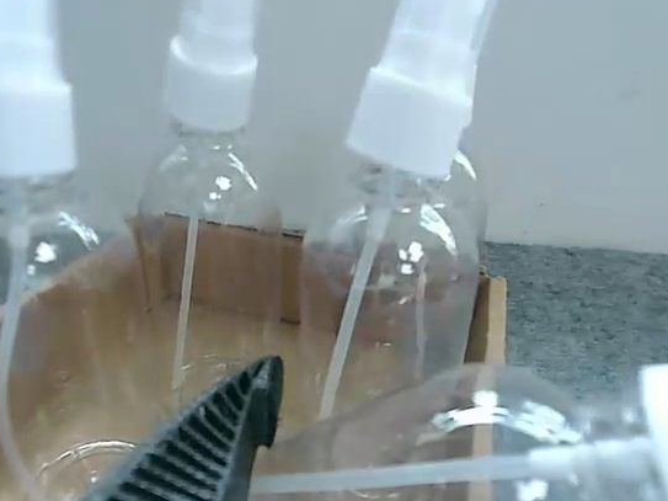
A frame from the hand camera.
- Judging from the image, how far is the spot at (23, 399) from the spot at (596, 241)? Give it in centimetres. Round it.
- Just about 30 centimetres.
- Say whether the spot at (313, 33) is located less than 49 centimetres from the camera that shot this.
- yep
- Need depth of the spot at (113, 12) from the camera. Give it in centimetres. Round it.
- It's about 28 centimetres away.
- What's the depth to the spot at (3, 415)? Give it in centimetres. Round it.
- Its depth is about 14 centimetres.
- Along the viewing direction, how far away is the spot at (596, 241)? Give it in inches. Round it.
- 13 inches or so.
